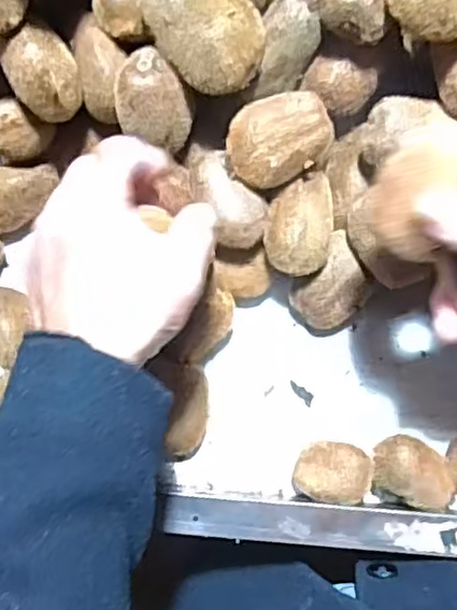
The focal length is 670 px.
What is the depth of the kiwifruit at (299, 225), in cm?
43.8
